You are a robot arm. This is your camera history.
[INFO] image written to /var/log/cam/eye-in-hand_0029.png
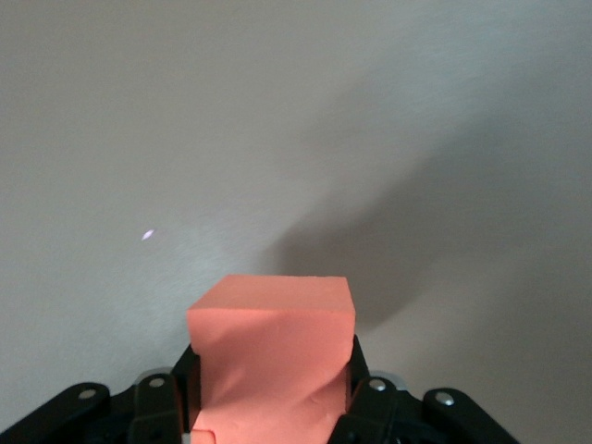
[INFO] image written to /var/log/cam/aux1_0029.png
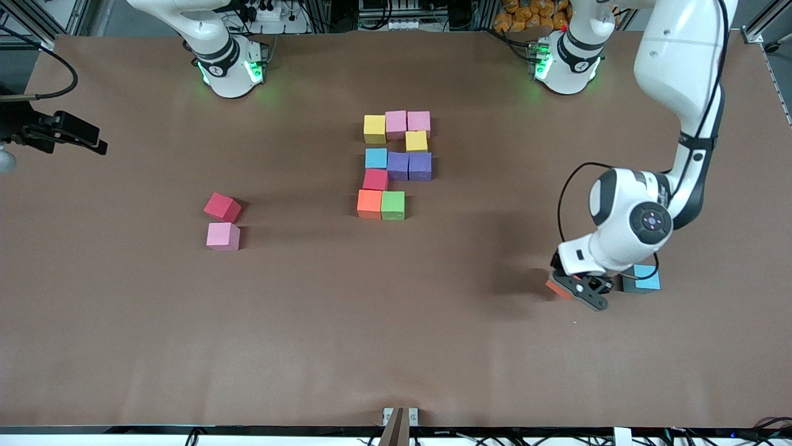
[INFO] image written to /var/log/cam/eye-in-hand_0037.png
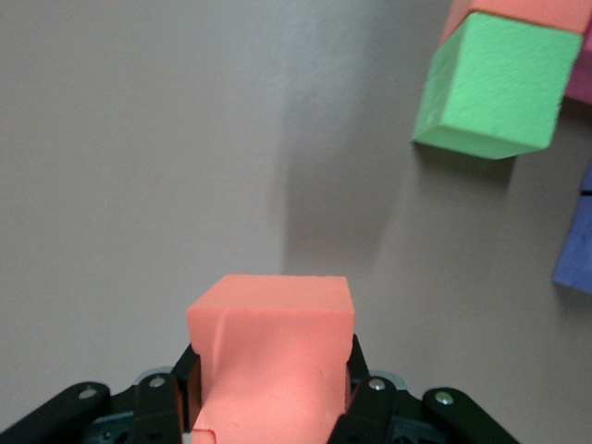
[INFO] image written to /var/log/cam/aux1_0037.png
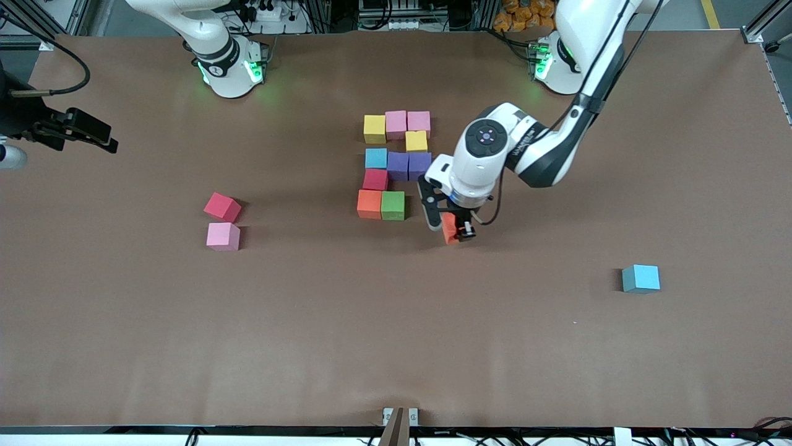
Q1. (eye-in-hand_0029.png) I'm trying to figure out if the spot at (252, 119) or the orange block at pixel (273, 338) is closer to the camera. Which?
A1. the orange block at pixel (273, 338)

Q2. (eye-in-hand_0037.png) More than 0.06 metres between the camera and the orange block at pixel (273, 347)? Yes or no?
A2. yes

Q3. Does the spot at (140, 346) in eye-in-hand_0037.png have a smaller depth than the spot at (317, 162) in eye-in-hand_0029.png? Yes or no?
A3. no

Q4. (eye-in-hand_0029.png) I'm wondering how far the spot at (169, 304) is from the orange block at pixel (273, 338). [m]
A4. roughly 0.141 metres

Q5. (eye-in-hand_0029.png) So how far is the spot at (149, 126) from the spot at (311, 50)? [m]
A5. roughly 0.117 metres

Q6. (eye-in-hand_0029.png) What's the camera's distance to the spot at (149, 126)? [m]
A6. roughly 0.236 metres

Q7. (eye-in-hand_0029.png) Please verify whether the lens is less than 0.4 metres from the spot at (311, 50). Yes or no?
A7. yes

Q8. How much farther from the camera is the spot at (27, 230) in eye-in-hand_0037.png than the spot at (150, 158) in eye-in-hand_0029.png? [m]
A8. 0.047 metres

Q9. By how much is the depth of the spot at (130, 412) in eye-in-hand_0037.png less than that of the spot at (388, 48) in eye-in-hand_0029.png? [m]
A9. 0.121 metres

